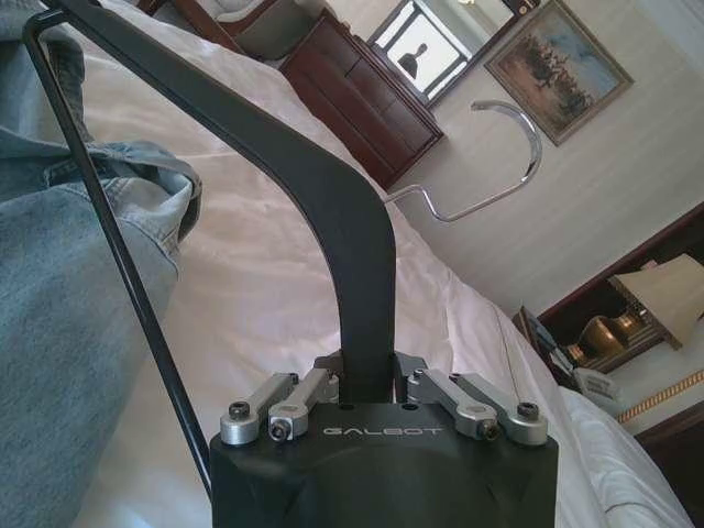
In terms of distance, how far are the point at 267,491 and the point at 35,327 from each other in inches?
8.81

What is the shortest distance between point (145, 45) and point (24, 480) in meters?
0.23

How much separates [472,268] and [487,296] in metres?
0.27

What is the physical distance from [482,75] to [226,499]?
3613 mm

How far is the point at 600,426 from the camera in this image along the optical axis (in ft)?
4.74

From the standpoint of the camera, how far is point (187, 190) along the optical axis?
384 mm

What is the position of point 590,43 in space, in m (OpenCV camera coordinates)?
(1.706, -1.560, 2.982)

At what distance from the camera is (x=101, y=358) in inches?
10.89

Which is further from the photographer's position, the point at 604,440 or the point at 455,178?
the point at 455,178

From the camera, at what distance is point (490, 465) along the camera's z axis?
105mm

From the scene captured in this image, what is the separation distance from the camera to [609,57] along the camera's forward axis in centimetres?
297.9

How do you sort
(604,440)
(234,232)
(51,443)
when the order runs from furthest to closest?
1. (604,440)
2. (234,232)
3. (51,443)

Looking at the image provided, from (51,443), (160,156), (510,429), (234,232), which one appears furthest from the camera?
(234,232)

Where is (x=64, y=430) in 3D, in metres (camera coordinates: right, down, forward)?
(-0.162, 0.095, 0.245)

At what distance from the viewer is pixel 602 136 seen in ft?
10.28

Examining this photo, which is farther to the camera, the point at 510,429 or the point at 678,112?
the point at 678,112

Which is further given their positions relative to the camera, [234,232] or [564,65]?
[564,65]

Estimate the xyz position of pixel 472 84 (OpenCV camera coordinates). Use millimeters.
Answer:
(958, -1386, 3256)

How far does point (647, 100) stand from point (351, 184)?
369.8 cm

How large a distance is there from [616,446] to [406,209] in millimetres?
2532

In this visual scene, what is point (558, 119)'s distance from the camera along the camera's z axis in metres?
3.16

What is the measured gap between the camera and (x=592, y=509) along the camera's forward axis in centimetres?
74.2

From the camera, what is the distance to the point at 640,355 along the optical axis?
7.431 ft
